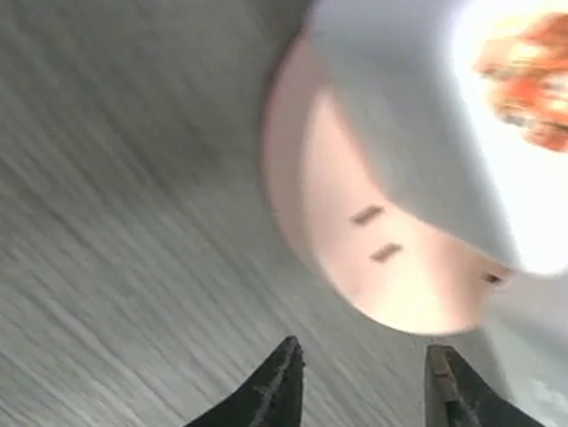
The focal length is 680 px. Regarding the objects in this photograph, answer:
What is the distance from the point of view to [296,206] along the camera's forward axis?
173 mm

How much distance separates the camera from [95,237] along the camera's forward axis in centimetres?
18.0

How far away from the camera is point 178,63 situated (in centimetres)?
17.6

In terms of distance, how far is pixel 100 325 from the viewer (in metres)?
0.187

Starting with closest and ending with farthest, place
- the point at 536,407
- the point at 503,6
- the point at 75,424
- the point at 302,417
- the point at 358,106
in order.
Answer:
the point at 503,6 → the point at 358,106 → the point at 536,407 → the point at 75,424 → the point at 302,417

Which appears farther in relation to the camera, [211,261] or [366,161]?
[211,261]

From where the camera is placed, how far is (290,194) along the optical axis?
174 millimetres

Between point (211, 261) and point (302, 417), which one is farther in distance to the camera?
point (302, 417)

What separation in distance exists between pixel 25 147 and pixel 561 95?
12.1cm

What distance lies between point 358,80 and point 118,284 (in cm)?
8.8

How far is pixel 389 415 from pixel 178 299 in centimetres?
9.0

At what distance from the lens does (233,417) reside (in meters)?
0.100

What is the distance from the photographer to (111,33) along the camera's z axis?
6.66 inches

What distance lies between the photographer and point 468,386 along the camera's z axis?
0.110 meters

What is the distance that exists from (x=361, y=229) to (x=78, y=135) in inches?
2.83

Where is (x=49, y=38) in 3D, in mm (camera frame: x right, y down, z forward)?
(-52, -39, 165)

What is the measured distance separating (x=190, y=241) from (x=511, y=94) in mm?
105

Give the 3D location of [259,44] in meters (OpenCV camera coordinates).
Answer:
(-0.006, -0.043, 0.182)

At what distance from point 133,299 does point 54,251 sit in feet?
0.079

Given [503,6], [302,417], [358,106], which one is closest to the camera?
[503,6]

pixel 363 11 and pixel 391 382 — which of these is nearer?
pixel 363 11

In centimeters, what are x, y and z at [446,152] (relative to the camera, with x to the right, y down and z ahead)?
(2.9, -1.1, 11.9)

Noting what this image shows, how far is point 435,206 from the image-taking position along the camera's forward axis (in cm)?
14.0
